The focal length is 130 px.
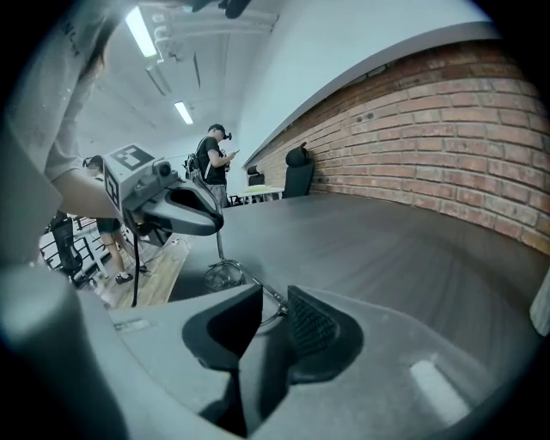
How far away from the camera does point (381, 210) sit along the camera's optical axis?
0.398m

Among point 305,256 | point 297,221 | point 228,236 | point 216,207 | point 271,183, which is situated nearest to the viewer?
point 216,207

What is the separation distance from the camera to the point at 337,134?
0.729 metres

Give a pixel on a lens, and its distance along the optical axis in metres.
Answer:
(224, 278), 0.178 metres

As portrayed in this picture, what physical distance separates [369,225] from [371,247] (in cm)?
11.8

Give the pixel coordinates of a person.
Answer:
[211, 158]

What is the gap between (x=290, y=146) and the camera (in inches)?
51.96

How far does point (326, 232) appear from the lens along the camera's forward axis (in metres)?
0.289

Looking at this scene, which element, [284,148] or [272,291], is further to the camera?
[284,148]

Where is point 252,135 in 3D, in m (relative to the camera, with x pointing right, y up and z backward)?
(-0.455, 1.634, -2.179)

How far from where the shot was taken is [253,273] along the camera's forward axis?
184mm

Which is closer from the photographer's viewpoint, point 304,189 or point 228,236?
point 228,236

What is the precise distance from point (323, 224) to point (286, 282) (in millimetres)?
220

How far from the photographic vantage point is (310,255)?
0.212m

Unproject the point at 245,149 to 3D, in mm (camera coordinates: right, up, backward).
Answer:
(-777, 1798, -2979)

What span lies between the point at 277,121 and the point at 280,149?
0.418m

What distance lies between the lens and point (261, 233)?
0.323 m

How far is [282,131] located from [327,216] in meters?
1.489

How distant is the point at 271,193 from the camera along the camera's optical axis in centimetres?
151.8
